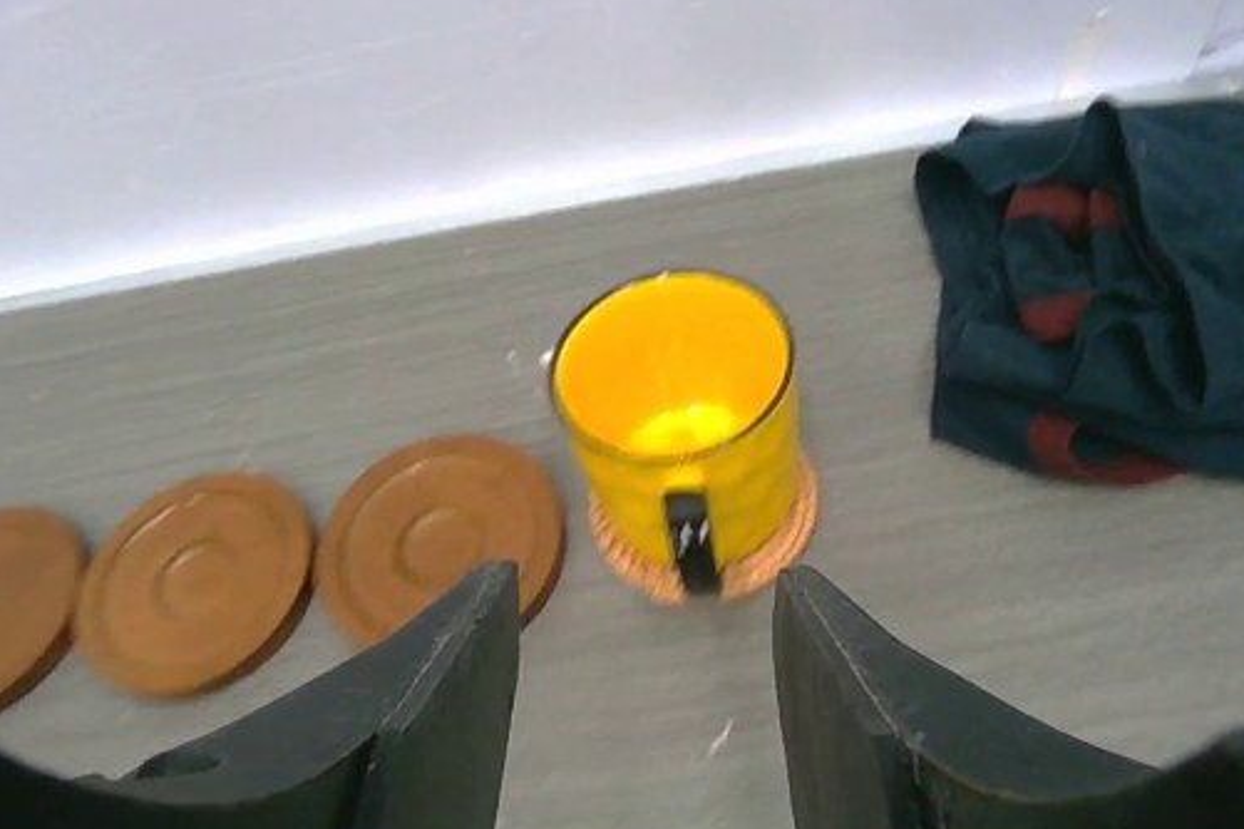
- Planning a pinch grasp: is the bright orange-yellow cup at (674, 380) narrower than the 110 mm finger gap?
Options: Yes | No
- Yes
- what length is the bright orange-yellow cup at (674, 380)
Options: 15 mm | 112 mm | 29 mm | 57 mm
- 112 mm
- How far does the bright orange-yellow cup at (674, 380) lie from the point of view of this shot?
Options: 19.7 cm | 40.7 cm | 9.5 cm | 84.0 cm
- 40.7 cm
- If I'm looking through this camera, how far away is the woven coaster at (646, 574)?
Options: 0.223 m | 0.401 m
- 0.401 m
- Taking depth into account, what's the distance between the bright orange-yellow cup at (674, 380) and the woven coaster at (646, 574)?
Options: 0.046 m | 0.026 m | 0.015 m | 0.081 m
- 0.081 m
